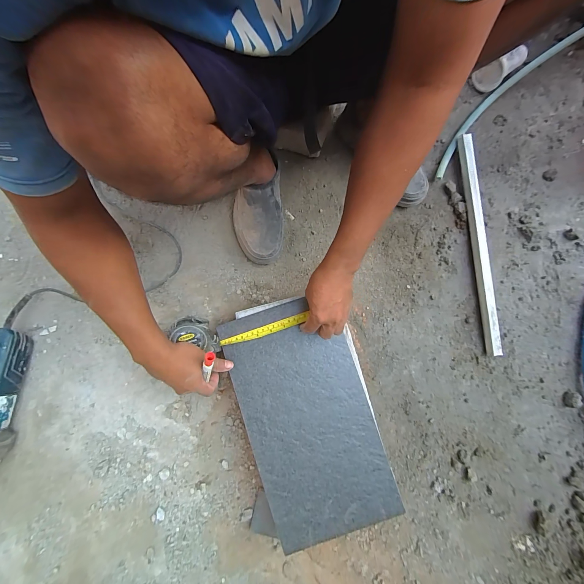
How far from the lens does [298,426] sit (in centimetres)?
48.0

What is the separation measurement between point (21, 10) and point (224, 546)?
73.7cm

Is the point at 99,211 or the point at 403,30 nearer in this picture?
the point at 403,30

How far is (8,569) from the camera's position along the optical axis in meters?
0.487

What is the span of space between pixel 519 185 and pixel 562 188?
95 mm

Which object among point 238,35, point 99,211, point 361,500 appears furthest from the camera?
point 361,500

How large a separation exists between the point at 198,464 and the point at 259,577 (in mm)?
240

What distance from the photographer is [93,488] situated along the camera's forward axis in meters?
0.514

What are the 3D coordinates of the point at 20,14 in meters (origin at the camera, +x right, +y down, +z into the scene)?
(-0.155, -0.158, 0.148)

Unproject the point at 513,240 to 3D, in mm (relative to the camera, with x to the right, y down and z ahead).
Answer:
(496, -117, 617)

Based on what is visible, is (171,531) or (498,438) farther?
(498,438)

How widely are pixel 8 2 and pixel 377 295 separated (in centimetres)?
58.9

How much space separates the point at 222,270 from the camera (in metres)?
0.594

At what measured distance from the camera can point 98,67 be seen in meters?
0.164

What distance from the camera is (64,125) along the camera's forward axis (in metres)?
0.178

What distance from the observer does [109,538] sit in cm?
49.6

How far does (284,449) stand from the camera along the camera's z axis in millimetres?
477

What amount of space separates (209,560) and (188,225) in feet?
2.166

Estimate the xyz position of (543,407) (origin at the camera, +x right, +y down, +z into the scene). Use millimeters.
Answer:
(543, 250, 601)

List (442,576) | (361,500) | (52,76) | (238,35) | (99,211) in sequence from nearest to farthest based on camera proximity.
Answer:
(52,76)
(238,35)
(99,211)
(361,500)
(442,576)

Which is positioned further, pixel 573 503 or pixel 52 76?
pixel 573 503

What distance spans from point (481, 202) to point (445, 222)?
8.1 cm

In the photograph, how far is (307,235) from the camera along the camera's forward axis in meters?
0.611
